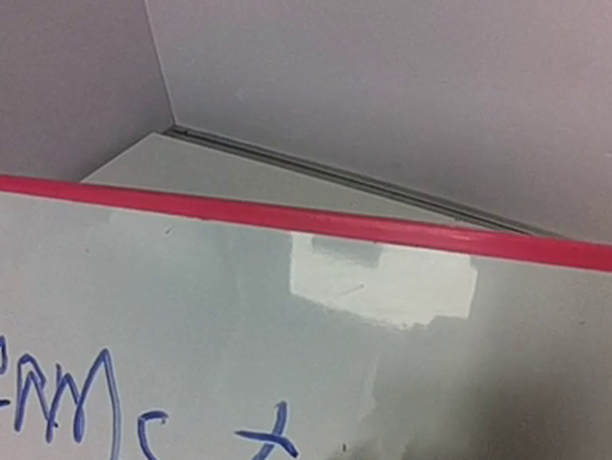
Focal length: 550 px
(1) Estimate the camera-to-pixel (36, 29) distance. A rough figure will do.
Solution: 60 cm, roughly.
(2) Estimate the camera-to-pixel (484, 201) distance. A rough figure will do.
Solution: 57 cm, roughly.
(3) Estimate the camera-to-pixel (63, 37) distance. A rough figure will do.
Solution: 63 cm, roughly.
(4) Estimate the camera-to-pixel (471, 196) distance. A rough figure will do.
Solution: 58 cm, roughly.
